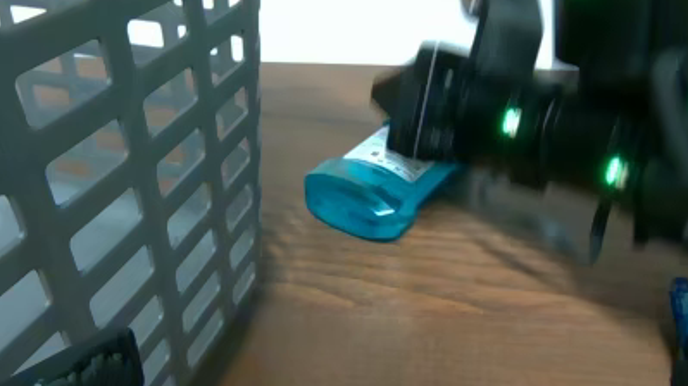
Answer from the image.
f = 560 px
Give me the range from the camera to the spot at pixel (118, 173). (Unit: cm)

16.2

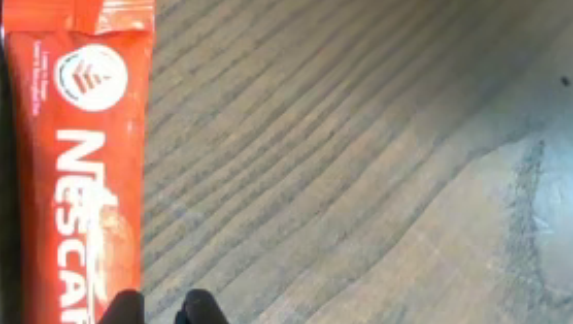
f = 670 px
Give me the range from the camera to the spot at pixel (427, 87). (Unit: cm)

20.4

